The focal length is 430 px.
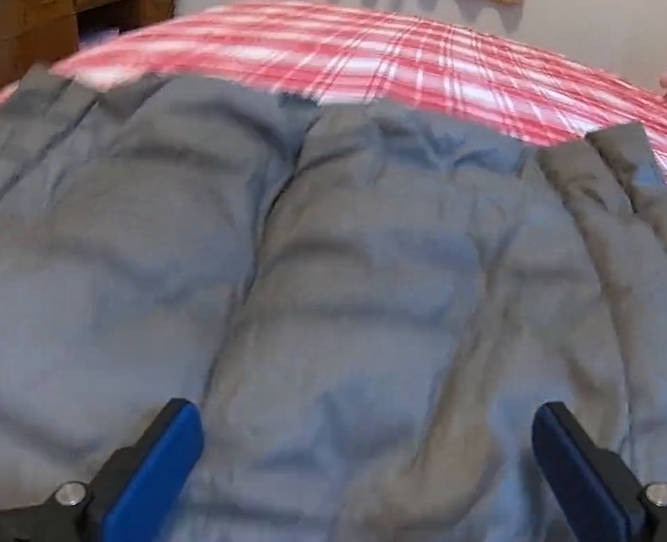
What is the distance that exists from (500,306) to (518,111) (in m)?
0.424

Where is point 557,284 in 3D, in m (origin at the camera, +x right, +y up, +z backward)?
(0.100, -0.005, -0.172)

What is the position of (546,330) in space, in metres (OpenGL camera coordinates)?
(0.084, -0.023, -0.153)

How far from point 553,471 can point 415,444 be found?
0.143ft

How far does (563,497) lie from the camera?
0.082 meters

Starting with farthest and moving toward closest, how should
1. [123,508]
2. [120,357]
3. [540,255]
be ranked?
[540,255] → [120,357] → [123,508]

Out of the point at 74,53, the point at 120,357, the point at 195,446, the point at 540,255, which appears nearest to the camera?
the point at 195,446

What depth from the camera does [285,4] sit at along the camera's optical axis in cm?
105.4

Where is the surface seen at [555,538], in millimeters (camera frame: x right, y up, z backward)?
(65, -79, -95)

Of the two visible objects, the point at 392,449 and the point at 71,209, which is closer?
the point at 392,449

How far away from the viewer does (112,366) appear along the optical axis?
124 mm

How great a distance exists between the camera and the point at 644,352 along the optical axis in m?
0.139

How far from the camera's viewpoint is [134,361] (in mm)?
128

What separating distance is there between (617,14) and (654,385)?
2.285m

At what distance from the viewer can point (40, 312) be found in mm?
127

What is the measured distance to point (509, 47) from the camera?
0.925m

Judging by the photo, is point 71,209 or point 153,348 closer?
point 153,348

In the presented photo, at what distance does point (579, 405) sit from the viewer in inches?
5.08

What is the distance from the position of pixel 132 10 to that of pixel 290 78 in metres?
1.953

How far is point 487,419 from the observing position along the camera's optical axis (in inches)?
4.88

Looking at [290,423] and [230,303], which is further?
[230,303]

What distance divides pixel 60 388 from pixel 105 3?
7.030ft

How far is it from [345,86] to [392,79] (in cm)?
8.0
